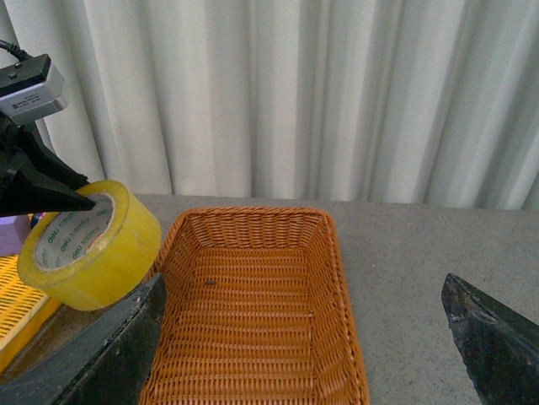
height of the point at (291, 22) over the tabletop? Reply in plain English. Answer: It's 33.2 centimeters up.
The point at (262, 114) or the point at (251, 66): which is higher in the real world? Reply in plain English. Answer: It's the point at (251, 66).
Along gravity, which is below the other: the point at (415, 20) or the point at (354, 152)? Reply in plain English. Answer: The point at (354, 152) is lower.
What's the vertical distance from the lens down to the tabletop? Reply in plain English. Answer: It's 33.9 centimeters up.
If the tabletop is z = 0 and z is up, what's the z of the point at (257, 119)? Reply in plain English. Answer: It's 16.4 centimeters up.
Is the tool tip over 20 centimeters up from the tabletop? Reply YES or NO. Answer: YES.
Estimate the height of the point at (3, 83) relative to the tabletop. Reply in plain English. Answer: Its height is 29.7 centimeters.
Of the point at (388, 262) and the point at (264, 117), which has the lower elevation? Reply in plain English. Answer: The point at (388, 262) is lower.
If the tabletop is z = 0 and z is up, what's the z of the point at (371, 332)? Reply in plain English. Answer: Its height is 0.0 centimeters.
